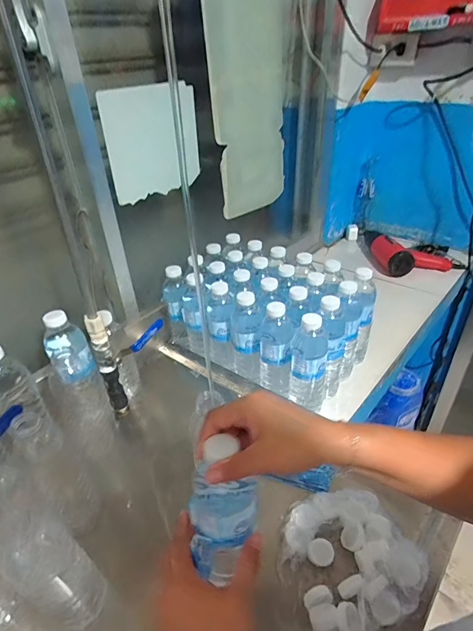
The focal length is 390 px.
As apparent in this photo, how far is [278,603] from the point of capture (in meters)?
0.421

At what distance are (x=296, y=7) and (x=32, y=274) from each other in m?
0.884

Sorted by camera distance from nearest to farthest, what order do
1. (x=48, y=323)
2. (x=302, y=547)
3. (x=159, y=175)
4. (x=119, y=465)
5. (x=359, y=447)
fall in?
(x=359, y=447)
(x=302, y=547)
(x=48, y=323)
(x=119, y=465)
(x=159, y=175)

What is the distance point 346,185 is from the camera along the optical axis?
130.0 centimetres

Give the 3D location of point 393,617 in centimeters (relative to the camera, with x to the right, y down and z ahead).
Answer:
(17.1, 32.8, 38.9)

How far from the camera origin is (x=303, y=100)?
1.172 metres

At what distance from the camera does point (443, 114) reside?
111.9cm

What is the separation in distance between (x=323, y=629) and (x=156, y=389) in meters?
0.525

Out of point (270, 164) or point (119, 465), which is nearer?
point (119, 465)

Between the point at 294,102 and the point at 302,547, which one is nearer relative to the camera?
the point at 302,547

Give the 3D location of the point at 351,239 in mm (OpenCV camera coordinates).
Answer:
(384, -246, 1331)

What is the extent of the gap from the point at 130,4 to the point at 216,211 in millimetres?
448

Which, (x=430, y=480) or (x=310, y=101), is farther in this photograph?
(x=310, y=101)

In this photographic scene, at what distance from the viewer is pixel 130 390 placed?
69.0 cm

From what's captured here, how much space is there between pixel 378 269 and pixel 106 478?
925 mm

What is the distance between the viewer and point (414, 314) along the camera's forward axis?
3.485 ft

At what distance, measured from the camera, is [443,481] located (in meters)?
0.330

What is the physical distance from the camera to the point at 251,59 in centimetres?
90.0

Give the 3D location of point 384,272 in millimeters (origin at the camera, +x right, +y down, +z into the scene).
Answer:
(427, -117, 1143)

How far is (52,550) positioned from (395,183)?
51.54 inches

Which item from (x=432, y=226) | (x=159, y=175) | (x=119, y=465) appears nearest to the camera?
(x=119, y=465)

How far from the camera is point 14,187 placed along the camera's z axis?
0.776 metres

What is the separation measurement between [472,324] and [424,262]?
378 mm
